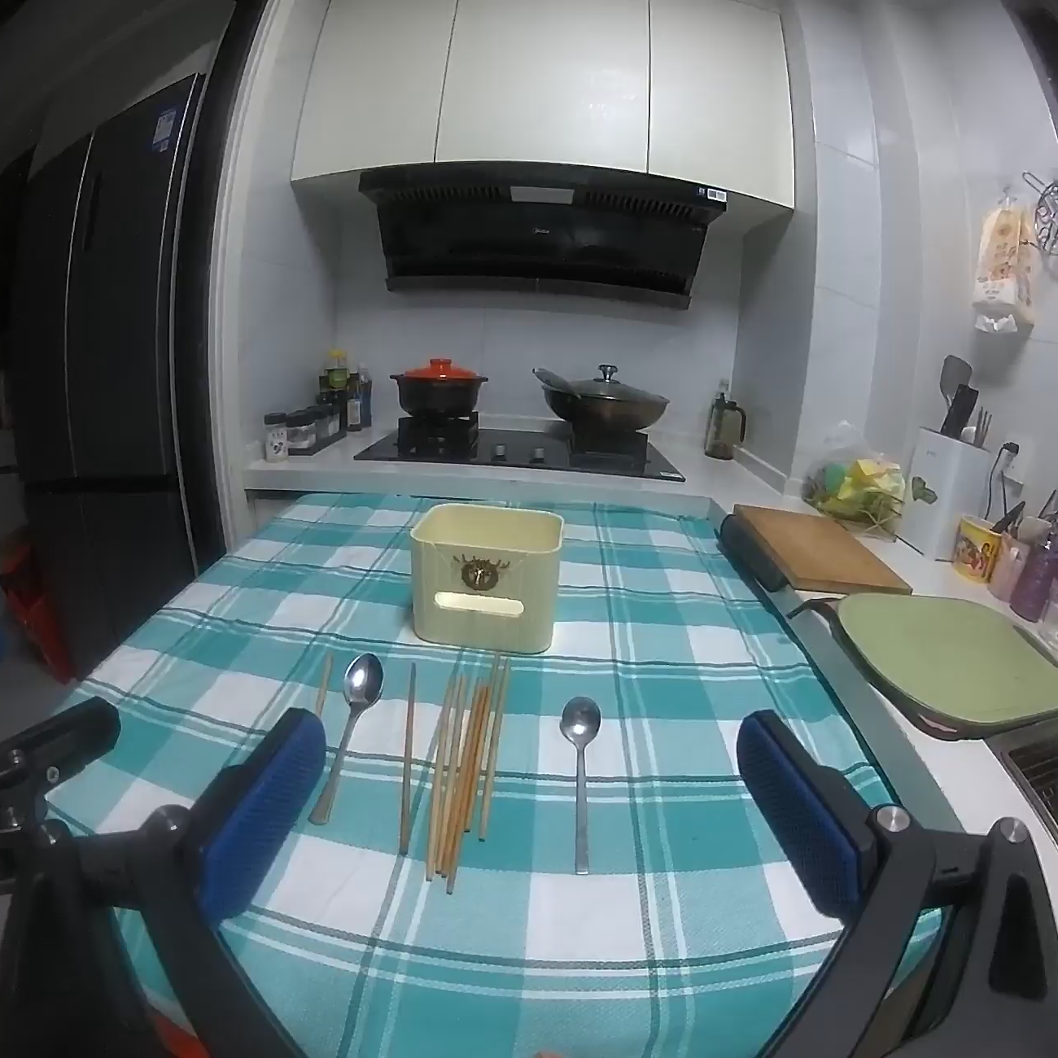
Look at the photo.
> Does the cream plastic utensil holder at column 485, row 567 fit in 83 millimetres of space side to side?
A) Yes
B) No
B) No
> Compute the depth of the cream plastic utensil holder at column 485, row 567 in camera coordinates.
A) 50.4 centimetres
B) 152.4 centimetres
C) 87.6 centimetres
A) 50.4 centimetres
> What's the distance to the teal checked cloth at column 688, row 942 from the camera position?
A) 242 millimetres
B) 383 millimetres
A) 242 millimetres
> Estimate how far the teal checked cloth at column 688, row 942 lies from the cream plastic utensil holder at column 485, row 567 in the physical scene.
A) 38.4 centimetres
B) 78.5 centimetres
A) 38.4 centimetres
